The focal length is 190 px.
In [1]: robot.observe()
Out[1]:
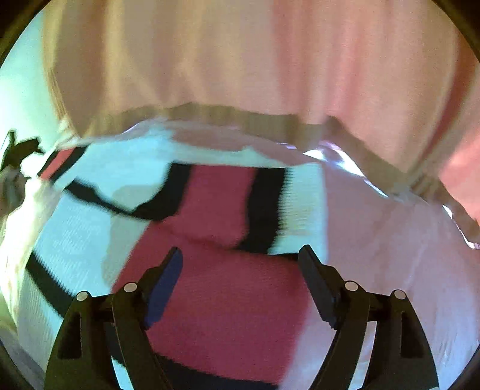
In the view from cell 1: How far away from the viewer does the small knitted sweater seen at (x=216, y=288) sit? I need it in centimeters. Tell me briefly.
20.0 centimetres or so.

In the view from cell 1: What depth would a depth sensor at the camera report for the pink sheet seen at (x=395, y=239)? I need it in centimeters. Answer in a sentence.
It's roughly 23.6 centimetres from the lens.

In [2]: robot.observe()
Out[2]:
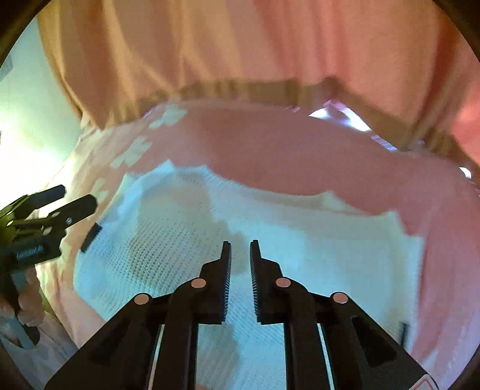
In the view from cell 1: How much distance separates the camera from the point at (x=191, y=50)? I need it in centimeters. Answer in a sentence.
I'd estimate 26.1 centimetres.

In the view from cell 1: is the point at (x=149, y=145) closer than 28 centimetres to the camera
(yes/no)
no

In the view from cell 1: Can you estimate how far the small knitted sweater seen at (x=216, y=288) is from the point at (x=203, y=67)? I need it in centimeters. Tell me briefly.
About 37.1 centimetres, straight-line.

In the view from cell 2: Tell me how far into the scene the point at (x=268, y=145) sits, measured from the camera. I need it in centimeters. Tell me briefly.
Maybe 35.6 centimetres.

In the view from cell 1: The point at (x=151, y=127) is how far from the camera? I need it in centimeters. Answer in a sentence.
The depth is 41.6 centimetres.

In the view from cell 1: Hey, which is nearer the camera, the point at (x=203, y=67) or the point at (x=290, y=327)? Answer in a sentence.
The point at (x=290, y=327) sits closer.

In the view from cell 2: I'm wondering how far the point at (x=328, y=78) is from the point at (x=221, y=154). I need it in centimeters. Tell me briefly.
Best guess: 27.9 centimetres.

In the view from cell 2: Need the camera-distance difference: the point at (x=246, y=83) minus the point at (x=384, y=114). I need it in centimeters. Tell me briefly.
Around 10.1 centimetres, I think.

